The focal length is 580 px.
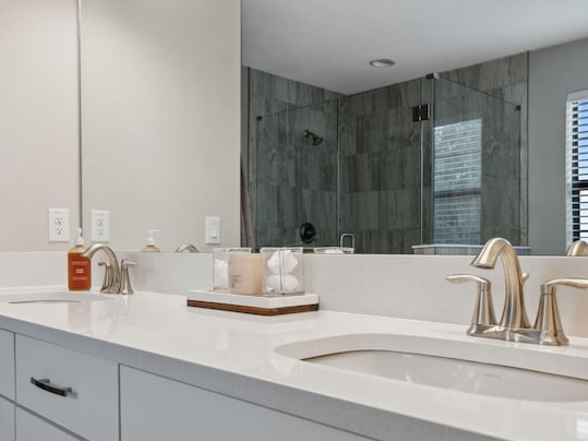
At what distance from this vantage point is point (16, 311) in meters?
1.33

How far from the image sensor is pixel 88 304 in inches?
61.4

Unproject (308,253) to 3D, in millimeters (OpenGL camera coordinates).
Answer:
(33, -79, -1366)

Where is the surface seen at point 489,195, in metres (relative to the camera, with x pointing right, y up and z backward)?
(0.35, 0.04, -1.05)

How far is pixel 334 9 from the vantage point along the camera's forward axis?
4.47 ft

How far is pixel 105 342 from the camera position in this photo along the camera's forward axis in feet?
3.04

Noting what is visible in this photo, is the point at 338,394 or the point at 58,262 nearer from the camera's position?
the point at 338,394

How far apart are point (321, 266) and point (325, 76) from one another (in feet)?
1.42

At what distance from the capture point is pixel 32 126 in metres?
1.98

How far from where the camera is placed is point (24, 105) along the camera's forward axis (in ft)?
6.46

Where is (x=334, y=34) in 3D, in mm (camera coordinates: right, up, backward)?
(93, 431, -1345)

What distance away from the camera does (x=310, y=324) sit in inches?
44.0

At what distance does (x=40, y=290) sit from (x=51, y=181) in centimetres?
40

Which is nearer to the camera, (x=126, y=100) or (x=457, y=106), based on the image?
(x=457, y=106)

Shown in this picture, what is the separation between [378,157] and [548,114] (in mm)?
343

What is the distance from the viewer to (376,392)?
0.60m

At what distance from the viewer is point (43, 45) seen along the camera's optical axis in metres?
2.04

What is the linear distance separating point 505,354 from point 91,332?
27.1 inches

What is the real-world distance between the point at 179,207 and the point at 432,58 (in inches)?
41.3

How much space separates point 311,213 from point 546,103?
1.85 feet

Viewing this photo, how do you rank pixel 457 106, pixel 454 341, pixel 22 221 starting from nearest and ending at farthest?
pixel 454 341 < pixel 457 106 < pixel 22 221

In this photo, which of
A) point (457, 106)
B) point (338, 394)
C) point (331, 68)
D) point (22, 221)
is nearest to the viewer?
point (338, 394)

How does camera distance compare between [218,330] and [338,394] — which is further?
[218,330]
